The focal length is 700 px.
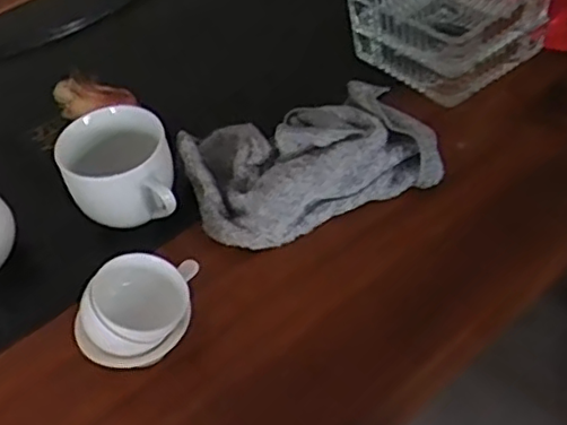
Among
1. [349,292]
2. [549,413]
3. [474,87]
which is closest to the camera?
[349,292]

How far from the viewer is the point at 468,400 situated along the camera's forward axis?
43.99 inches

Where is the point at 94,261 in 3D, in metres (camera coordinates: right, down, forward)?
(-0.135, 0.035, 0.502)

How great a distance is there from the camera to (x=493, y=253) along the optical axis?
51.1 centimetres

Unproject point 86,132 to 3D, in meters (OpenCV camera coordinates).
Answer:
(-0.137, -0.055, 0.485)

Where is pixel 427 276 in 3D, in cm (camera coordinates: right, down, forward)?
(10.0, 4.4, 48.9)

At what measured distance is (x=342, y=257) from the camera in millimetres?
484

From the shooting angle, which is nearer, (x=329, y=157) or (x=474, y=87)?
(x=329, y=157)

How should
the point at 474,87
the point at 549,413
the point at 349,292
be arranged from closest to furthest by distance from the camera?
the point at 349,292, the point at 474,87, the point at 549,413

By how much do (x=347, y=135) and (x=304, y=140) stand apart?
1.27 inches

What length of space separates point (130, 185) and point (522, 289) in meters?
0.284

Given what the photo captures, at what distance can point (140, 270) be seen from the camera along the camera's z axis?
419 millimetres

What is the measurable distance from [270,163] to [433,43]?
0.511ft

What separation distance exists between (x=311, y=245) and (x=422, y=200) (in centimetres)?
9.3

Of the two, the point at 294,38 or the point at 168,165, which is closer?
the point at 168,165

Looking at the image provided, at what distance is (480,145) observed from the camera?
0.550 m

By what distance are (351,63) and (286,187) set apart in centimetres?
19.7

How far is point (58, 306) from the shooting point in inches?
19.08

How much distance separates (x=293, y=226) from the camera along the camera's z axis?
48.9 centimetres

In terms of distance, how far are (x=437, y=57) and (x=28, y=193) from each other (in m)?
0.335

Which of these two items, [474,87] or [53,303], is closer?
[53,303]

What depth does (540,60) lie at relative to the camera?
586 mm

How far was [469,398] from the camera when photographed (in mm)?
1116
